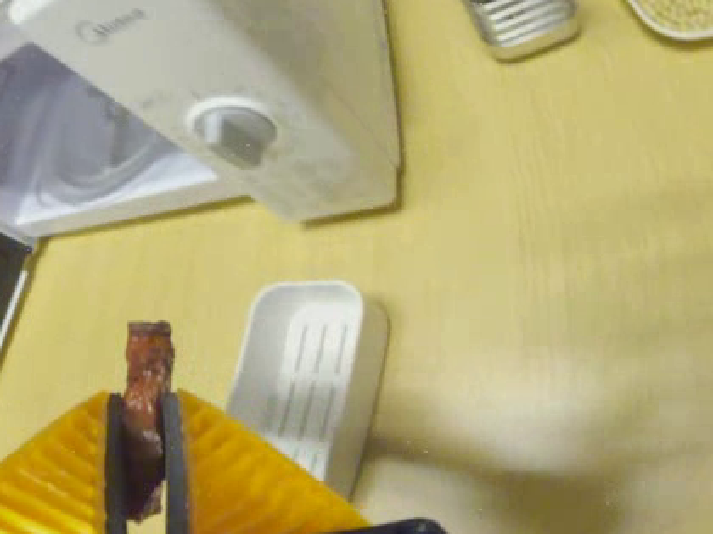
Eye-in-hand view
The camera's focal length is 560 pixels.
[request] Now determine: the microwave oven at pixel <201, 19> or pixel <279, 261>, which is farther from the camera?
[reply] Pixel <279, 261> is the more distant one.
[request] please estimate depth for the white ridged tray at pixel <306, 370>
In cm, please. A rough figure will do.
[reply] 34 cm.
[request] Guess how far pixel <316, 322> is from the lens. In cm, please. A rough figure will do.
[reply] Somewhere near 35 cm.
[request] How far is it from the microwave oven at pixel <201, 19> over to the white ridged tray at pixel <306, 370> (cm)? A rough figure will do.
[reply] Just about 24 cm.
